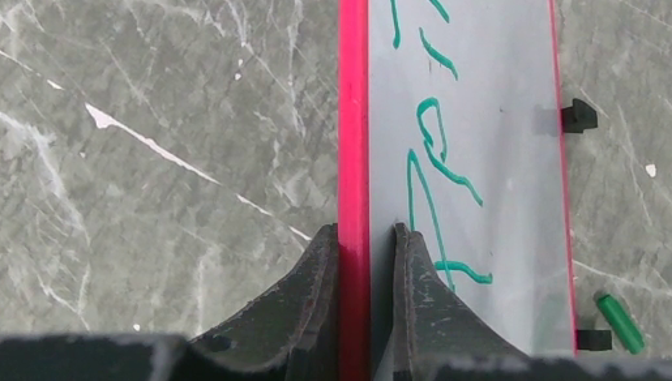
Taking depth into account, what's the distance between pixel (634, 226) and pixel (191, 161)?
Measured in 3D, the distance from pixel (634, 226) to pixel (191, 161) is 12.2 inches.
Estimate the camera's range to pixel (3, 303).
The camera is separated from pixel (3, 303) by 14.2 inches.
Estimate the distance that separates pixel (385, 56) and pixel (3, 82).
In the real scene, pixel (385, 56) and pixel (3, 82) are separated by 12.9 inches, point to point.
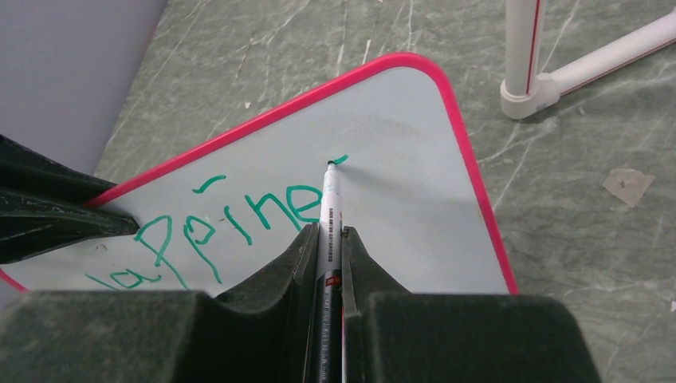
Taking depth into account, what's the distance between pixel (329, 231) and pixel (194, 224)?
Measured in 3D, the distance from pixel (329, 231) to pixel (194, 224) is 4.7 inches.
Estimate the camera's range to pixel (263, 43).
The camera is separated from pixel (263, 43) by 22.2 inches.
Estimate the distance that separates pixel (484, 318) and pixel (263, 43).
In the real scene, pixel (484, 318) and pixel (263, 43) are separated by 23.8 inches, point to point.
